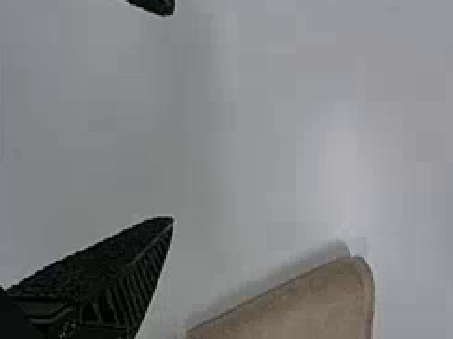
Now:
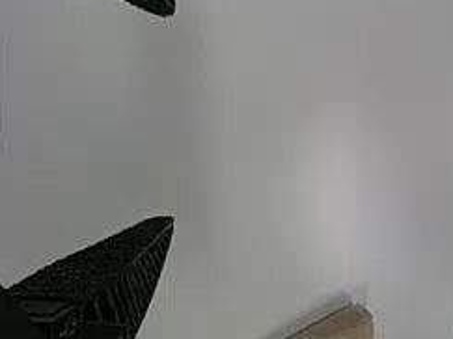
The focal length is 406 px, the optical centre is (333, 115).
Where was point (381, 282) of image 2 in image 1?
[385, 282]
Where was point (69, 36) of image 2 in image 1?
[60, 43]
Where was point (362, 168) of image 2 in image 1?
[364, 169]
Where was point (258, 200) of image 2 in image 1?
[257, 203]
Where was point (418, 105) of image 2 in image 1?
[422, 103]
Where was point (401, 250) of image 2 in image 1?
[406, 250]
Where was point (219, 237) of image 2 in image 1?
[218, 240]
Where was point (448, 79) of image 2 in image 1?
out of view
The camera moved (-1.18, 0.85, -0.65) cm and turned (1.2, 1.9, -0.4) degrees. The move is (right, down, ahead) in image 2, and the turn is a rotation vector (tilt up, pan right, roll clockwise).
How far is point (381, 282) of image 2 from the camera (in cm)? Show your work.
Same point in image 1: (385, 282)
Lens distortion: small
Corrected for the turn = (385, 282) rotated by (-1.2, -1.9, 0.4) degrees = (371, 292)
Parallax in x = 371 - 381 = -10 px
Pixels from centre = 371 - 333 = 38 px
Depth = (focal length * move right - pixels from centre * move ahead) / parallax = (406 * (-1.18) - 38 * (-0.65)) / (-10) = (-479.08 - (-24.7)) / (-10) = -454.38 / (-10) = 45.4 cm
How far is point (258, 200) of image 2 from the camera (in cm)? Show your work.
Same point in image 1: (257, 203)
Lens distortion: small
Corrected for the turn = (257, 203) rotated by (-1.2, -1.9, 0.4) degrees = (242, 212)
Parallax in x = 242 - 258 = -16 px
Pixels from centre = 242 - 333 = -91 px
Depth = (focal length * move right - pixels from centre * move ahead) / parallax = (406 * (-1.18) - (-91) * (-0.65)) / (-16) = (-479.08 - 59.15) / (-16) = -538.23 / (-16) = 33.6 cm
